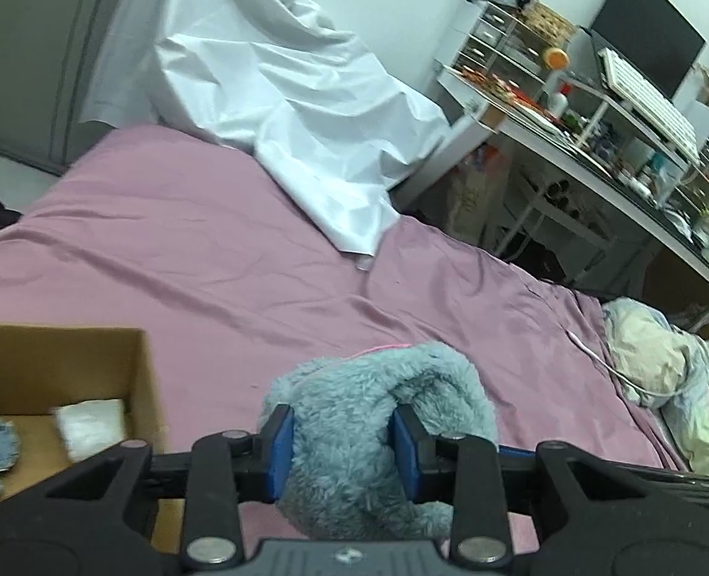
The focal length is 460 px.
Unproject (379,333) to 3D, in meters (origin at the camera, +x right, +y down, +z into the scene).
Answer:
(0.027, 0.050, 0.504)

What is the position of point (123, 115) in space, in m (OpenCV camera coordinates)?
(-0.431, -0.329, 0.752)

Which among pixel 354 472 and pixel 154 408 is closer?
pixel 354 472

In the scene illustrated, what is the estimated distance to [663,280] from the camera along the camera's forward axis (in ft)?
4.25

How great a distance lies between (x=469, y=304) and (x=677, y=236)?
634mm

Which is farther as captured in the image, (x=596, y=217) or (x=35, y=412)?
(x=596, y=217)

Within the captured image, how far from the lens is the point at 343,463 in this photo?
0.13 m

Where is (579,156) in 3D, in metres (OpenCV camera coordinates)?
(0.430, -0.254, 0.788)

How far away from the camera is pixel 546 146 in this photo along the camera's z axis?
28.92 inches

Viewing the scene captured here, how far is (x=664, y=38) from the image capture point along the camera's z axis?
0.94 meters

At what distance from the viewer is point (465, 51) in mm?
914

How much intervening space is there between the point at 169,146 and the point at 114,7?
2.432ft

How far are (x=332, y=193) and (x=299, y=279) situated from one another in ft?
0.74

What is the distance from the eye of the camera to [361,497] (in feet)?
0.43

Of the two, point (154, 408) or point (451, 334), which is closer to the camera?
point (154, 408)

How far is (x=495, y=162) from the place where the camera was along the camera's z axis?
3.502 ft

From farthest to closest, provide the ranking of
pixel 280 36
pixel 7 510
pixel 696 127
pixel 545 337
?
pixel 696 127, pixel 280 36, pixel 545 337, pixel 7 510

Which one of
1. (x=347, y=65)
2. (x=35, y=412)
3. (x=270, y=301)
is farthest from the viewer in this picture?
(x=347, y=65)

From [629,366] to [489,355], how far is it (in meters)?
0.32

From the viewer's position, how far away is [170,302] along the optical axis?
40.4cm

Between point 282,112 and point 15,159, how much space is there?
3.474 ft

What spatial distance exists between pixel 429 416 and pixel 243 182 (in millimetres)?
533

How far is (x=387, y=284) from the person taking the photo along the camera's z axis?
0.58 metres
